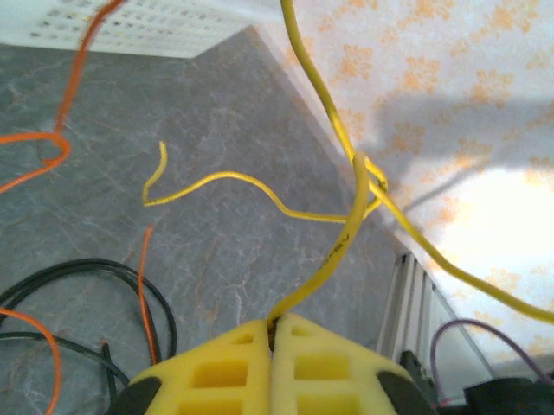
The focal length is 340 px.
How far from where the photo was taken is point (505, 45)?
0.433 meters

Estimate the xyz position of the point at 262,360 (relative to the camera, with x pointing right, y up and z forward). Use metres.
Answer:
(-0.002, -0.030, 0.067)

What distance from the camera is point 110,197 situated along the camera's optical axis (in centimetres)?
22.5

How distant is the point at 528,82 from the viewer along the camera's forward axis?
439 millimetres

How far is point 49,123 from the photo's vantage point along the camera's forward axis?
0.217 meters

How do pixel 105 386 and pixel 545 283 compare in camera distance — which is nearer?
pixel 105 386

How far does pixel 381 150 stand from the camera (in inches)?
21.62

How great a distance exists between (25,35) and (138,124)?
8.6 cm

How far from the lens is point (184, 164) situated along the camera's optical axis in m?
0.290

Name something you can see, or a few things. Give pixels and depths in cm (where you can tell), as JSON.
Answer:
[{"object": "metal rail", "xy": [415, 295], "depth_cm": 52.3}, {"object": "yellow cable", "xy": [342, 246]}]

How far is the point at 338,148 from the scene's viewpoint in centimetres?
57.9

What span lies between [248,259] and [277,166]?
143mm

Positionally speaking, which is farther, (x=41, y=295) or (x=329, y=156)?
(x=329, y=156)

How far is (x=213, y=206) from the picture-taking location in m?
0.292

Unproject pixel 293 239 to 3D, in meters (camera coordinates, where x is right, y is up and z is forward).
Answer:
(0.022, -0.032, 0.356)

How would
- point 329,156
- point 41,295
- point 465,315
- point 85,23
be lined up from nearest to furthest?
1. point 41,295
2. point 85,23
3. point 329,156
4. point 465,315

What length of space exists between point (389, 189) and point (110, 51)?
0.452m

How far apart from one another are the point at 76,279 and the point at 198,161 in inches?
5.83
